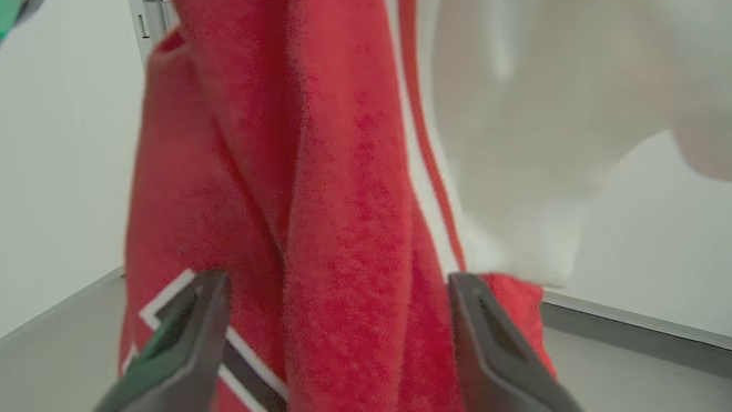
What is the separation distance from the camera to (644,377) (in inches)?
32.26

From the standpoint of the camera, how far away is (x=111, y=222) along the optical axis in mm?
920

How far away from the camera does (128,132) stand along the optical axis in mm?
915

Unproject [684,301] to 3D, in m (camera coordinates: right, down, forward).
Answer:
(0.453, 0.136, 0.780)

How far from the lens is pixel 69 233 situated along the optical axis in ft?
2.775

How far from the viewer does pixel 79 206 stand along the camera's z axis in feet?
2.808

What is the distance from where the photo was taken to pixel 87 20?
82.9 cm

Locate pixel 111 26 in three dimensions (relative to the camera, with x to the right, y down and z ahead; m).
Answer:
(-0.404, -0.286, 0.870)

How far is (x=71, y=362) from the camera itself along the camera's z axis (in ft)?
2.829

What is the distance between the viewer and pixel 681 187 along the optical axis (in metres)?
0.729

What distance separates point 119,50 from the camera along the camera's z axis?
0.887 metres

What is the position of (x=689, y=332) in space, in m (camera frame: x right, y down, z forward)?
(0.470, 0.184, 0.792)

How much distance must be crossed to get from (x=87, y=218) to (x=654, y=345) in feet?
3.151
